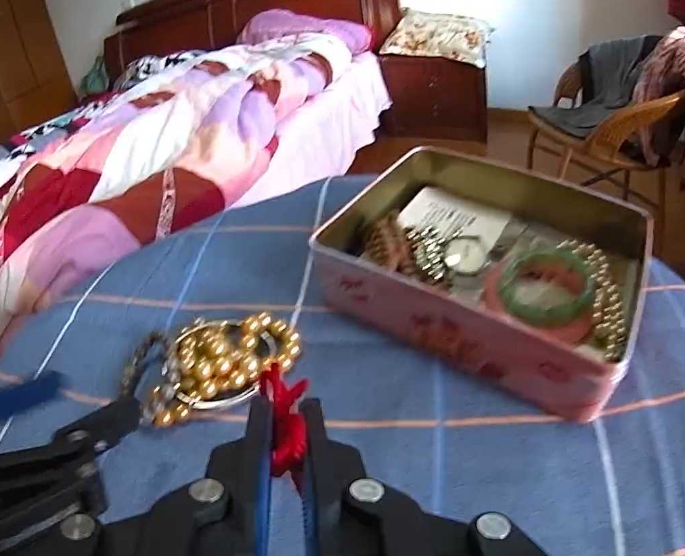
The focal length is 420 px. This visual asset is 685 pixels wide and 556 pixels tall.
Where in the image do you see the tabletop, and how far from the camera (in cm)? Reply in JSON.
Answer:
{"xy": [494, 454], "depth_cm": 18.1}

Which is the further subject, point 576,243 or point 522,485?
point 576,243

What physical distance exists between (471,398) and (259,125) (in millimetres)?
830

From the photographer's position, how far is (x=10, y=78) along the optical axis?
84.36 inches

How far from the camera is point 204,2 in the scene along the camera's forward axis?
2.03 meters

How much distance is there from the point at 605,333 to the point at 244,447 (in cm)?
22.0

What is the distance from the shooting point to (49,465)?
0.11 meters

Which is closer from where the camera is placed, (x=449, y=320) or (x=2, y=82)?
(x=449, y=320)

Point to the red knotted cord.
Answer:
(285, 427)

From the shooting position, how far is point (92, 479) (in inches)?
4.39

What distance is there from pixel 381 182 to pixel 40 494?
28.2 centimetres

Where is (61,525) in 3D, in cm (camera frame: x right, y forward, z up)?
(-5.0, 5.3, -4.5)

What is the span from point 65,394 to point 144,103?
3.709 ft

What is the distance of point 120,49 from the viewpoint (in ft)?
7.52

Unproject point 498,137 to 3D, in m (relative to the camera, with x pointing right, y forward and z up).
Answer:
(0.849, 2.023, 0.747)

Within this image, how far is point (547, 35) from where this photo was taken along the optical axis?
1.81 m

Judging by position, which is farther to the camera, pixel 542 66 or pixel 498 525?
pixel 542 66

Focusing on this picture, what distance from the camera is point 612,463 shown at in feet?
0.53

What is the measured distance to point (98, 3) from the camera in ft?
7.33
